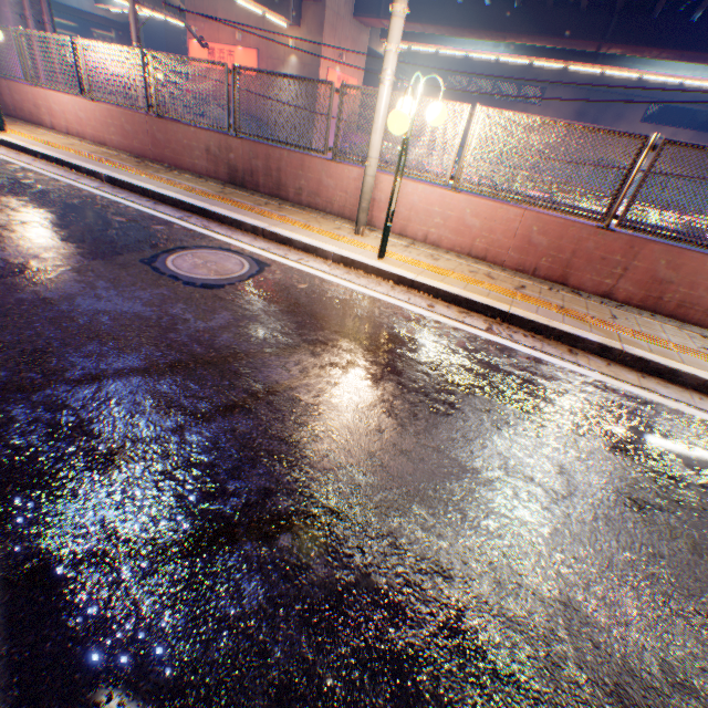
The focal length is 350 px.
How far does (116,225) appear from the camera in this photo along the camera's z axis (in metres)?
5.50

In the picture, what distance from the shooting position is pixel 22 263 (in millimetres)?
3957

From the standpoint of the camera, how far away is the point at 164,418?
2469 mm

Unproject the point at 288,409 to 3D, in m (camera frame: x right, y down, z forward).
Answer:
(-0.51, 0.43, 2.75)

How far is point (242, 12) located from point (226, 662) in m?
35.0

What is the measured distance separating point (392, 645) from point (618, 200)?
21.2 ft

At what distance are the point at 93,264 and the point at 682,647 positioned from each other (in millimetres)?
5953

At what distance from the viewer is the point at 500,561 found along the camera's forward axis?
203 centimetres

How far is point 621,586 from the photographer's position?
202 cm

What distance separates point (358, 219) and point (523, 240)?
2888 millimetres

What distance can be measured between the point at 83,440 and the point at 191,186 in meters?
7.12

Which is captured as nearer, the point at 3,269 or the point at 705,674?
the point at 705,674

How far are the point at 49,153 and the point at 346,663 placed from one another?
11069 mm

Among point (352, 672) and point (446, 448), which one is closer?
point (352, 672)

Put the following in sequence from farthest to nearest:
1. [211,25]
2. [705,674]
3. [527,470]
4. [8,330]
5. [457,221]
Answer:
[211,25] → [457,221] → [8,330] → [527,470] → [705,674]

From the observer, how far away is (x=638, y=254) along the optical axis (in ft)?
17.7

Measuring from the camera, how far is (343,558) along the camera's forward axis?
1890 millimetres

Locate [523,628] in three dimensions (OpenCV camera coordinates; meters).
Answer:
(0.84, 1.36, 1.76)

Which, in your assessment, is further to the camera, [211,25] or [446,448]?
[211,25]

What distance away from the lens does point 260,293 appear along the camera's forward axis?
437 cm

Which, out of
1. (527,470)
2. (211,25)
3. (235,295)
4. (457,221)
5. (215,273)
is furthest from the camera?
(211,25)

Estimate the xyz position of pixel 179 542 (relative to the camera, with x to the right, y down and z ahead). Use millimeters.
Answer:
(-892, 966, 1812)

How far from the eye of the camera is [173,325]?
3.45m
